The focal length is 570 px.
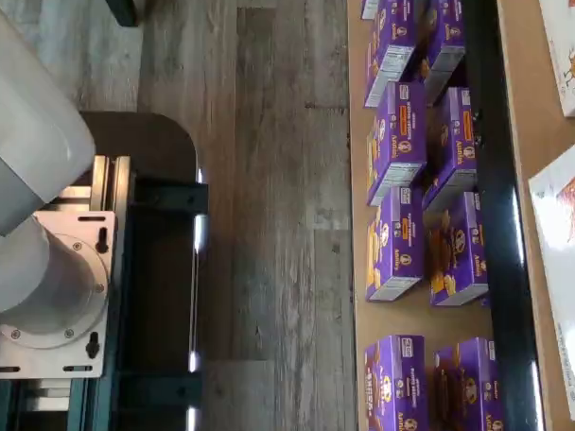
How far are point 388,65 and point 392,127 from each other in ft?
0.470

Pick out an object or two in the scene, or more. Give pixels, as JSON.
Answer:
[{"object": "grey wood floor", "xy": [264, 177]}]

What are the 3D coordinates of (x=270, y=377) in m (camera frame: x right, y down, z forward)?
(-0.031, 0.290, 1.016)

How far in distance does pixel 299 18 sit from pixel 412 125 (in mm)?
597

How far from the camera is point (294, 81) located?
1213 mm

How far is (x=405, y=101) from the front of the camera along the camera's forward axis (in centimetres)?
78.5

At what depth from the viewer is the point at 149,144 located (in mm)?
850

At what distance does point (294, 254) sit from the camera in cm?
108.8

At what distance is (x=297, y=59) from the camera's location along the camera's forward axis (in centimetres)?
123.1

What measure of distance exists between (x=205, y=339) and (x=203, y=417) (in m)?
0.132

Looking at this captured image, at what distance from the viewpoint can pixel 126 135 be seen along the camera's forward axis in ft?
2.798

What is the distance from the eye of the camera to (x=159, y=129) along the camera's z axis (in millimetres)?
861

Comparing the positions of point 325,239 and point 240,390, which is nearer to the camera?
point 240,390

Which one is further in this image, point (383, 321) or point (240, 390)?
point (240, 390)

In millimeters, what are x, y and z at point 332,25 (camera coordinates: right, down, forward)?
(99, -417, 1261)

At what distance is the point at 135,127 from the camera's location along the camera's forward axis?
2.820 ft

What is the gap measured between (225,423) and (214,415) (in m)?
0.025
